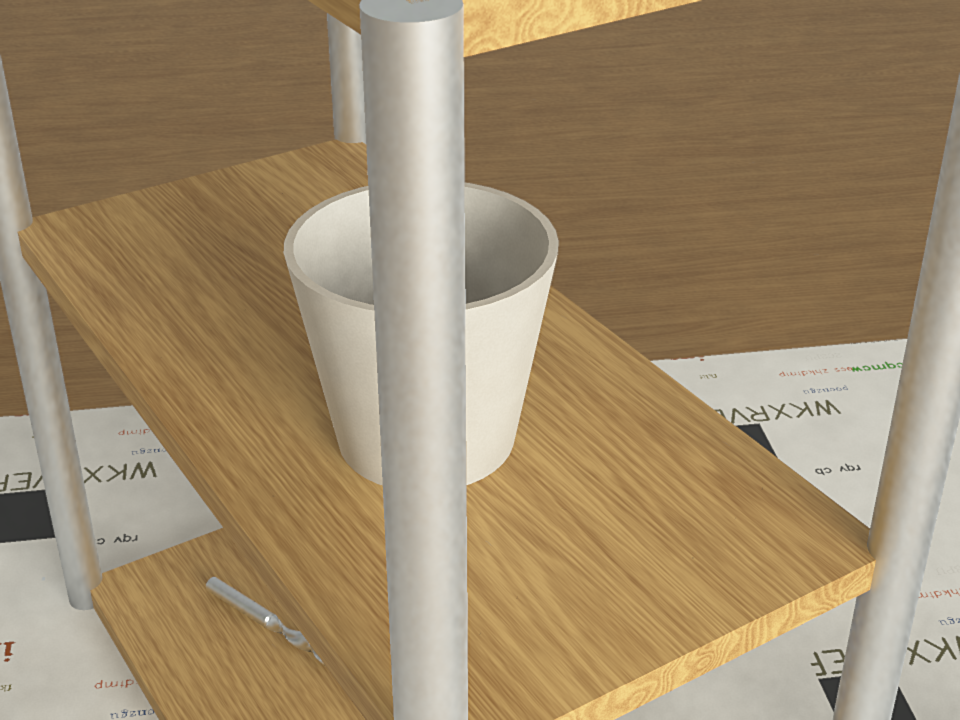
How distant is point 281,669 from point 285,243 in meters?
0.30

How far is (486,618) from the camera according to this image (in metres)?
0.42

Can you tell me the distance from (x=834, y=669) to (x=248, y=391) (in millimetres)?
347

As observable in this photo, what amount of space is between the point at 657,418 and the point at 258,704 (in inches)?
10.71

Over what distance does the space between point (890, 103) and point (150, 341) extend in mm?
2854

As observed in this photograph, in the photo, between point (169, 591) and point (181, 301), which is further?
point (169, 591)

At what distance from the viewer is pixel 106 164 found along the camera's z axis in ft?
9.52

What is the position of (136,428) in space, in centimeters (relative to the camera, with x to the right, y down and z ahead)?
(-20.8, 4.1, 87.0)

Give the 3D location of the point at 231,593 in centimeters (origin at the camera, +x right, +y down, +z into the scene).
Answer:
(-12.4, 11.7, 72.0)

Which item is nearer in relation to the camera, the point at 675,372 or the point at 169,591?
the point at 169,591

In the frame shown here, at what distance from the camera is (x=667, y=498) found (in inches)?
18.44

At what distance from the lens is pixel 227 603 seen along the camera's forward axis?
0.72 m

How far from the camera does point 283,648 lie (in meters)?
0.70

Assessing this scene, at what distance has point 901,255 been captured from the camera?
259.3 cm

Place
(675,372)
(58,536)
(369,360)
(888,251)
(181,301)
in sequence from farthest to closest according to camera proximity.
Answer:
(888,251), (675,372), (58,536), (181,301), (369,360)

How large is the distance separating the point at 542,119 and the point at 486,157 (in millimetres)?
221

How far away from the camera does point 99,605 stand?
724mm

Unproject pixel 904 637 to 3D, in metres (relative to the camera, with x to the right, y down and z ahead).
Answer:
(0.135, 0.088, 0.458)

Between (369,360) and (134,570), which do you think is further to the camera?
(134,570)

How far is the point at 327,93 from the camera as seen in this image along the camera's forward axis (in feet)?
10.49

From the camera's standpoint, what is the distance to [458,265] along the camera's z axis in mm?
282

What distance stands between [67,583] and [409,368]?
49.6 centimetres

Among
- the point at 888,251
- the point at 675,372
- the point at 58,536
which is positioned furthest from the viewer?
the point at 888,251
